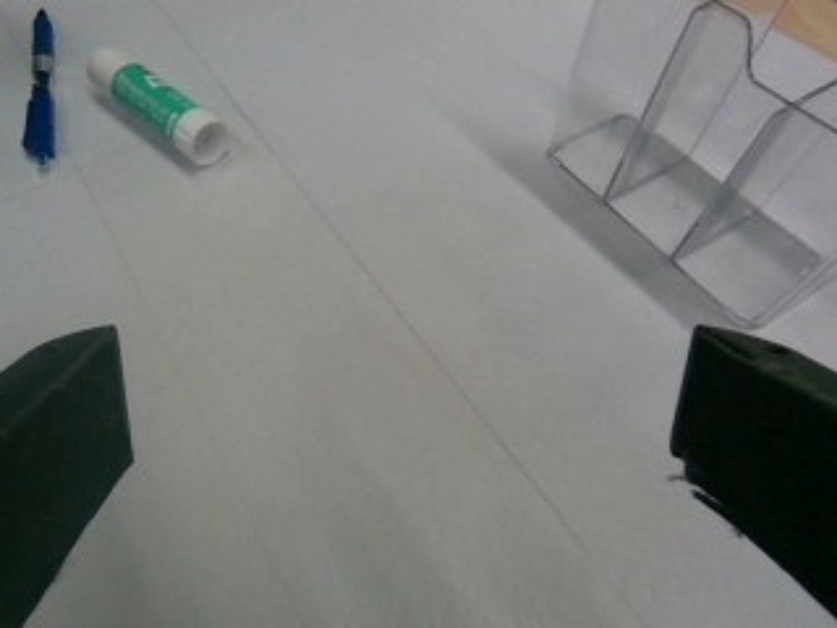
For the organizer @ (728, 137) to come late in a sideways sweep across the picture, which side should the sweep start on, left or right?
left
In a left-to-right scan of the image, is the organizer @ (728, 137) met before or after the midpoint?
after
